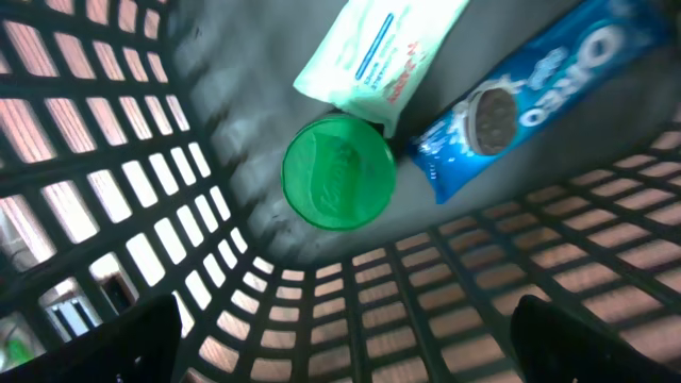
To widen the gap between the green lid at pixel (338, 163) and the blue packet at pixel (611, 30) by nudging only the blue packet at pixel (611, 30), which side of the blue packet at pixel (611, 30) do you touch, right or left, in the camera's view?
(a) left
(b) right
a
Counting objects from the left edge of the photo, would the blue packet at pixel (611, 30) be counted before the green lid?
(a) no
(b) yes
a
